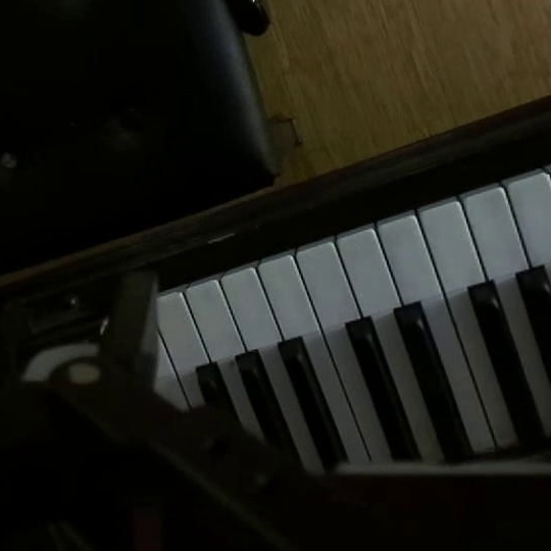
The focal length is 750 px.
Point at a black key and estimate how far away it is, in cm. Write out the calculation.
Pixel: (518, 399)
Edge pixels: (479, 284), (534, 446)
Size in pixels = sqrt((534 - 479)^2 + (446 - 284)^2) = 171 px
Physical size ≈ 10.0 cm
Depth = focal length * physical size / size in pixels = 750 * 10.0 / 171 = 43.9 cm
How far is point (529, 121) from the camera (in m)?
0.421
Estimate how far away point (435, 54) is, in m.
1.107
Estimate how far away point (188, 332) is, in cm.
44.9
